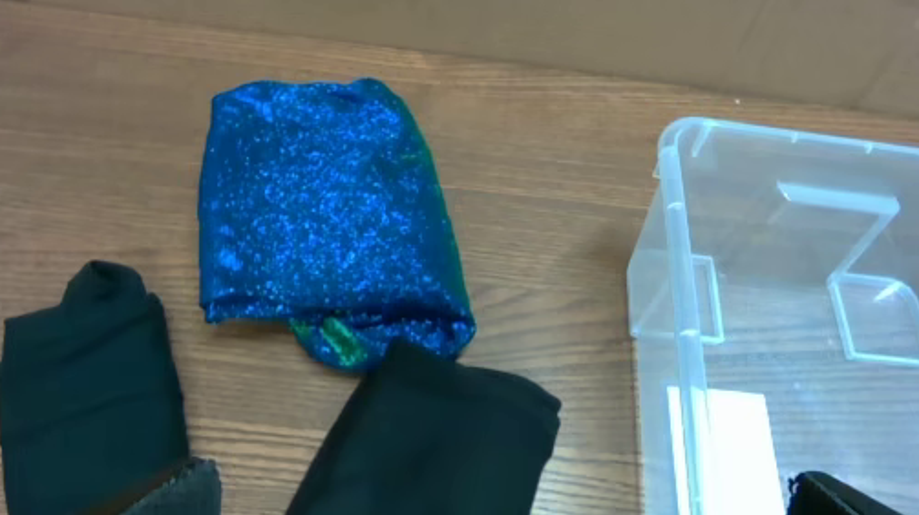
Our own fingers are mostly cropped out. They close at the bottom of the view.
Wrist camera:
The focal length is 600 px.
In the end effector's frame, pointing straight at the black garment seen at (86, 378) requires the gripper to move down.
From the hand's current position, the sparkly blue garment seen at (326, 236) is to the left.
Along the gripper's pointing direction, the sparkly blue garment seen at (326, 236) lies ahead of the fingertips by 0.291 meters.
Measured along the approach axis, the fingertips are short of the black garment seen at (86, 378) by 0.215 meters.
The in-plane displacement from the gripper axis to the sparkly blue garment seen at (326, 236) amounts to 0.114 meters left and 0.072 meters down.
